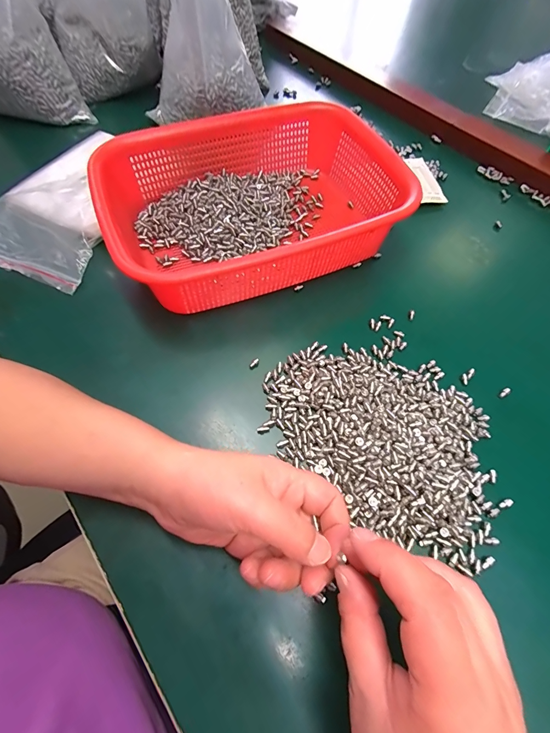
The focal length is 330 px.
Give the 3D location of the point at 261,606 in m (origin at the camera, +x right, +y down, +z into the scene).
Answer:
(-0.009, 0.157, 0.218)

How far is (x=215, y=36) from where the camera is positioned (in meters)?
0.382

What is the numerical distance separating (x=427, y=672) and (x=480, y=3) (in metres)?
1.272

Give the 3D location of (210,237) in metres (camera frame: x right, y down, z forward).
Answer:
(-0.069, -0.138, 0.356)

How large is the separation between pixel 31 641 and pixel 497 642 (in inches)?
9.74

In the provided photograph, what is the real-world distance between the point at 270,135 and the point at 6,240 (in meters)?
0.316

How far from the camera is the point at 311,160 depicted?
1.381ft

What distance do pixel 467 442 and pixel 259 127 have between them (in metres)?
0.388

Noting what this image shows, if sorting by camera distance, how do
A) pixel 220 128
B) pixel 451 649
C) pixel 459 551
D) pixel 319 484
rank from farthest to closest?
pixel 220 128 > pixel 459 551 > pixel 319 484 > pixel 451 649

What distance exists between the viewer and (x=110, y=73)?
1.521 feet

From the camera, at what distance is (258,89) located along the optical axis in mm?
434

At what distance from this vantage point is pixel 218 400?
453mm

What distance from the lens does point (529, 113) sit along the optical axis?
491 millimetres

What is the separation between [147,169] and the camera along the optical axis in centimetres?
35.8

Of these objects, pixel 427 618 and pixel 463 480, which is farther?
pixel 463 480

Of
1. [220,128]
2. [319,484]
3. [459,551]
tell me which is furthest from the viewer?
[220,128]

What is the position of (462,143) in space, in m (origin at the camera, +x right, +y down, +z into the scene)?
(0.259, -0.309, 0.461)

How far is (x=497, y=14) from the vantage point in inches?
31.68

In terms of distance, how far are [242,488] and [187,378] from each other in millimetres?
275

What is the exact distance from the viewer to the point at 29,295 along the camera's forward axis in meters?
0.326

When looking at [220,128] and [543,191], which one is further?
[543,191]

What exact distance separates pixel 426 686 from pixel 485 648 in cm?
3.6
